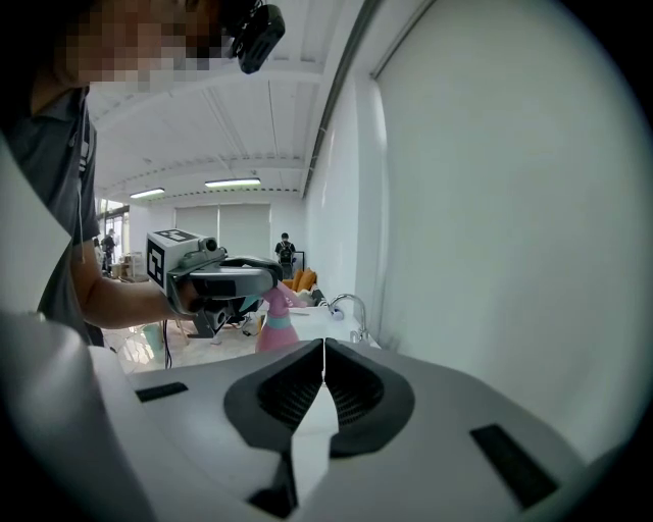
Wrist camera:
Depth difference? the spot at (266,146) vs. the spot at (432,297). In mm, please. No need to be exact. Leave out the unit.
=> 1465
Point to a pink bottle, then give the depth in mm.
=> (274,324), 201 millimeters
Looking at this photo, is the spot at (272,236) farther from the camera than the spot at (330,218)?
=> Yes.
